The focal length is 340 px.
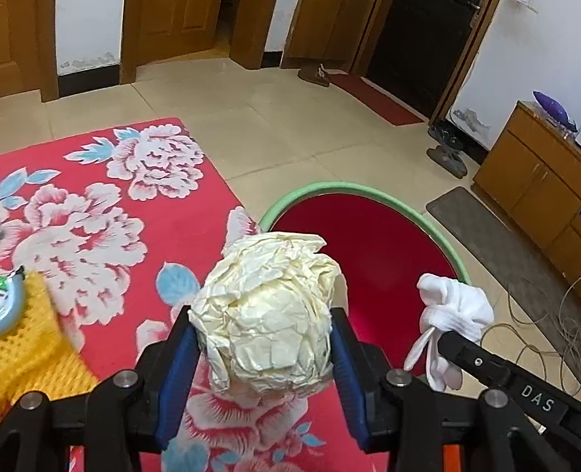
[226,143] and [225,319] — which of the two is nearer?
[225,319]

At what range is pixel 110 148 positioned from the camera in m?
0.323

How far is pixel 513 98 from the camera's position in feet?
5.595

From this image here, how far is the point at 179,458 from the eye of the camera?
15.6 centimetres

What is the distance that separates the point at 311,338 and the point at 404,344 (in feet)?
1.244

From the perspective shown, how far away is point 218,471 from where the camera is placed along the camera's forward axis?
0.157 metres

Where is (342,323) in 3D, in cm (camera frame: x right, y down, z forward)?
(1.7, 2.9, 10.7)

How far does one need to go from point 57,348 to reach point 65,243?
107mm

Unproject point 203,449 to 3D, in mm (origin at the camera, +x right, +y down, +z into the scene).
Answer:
(-49, 127, 165)

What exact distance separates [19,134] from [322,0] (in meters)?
2.064

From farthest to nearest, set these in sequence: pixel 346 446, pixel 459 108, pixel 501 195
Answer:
pixel 459 108
pixel 501 195
pixel 346 446

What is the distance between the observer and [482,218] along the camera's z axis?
1.544m

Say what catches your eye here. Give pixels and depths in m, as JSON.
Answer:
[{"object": "crumpled cream paper ball", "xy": [267, 316], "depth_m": 0.093}, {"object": "table", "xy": [109, 250], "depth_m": 0.239}, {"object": "yellow knitted cloth", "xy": [17, 348], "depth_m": 0.136}]

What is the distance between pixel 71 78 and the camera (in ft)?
4.284

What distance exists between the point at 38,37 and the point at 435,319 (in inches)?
72.40

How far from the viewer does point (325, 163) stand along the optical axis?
1471mm

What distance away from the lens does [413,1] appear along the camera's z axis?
6.737 ft
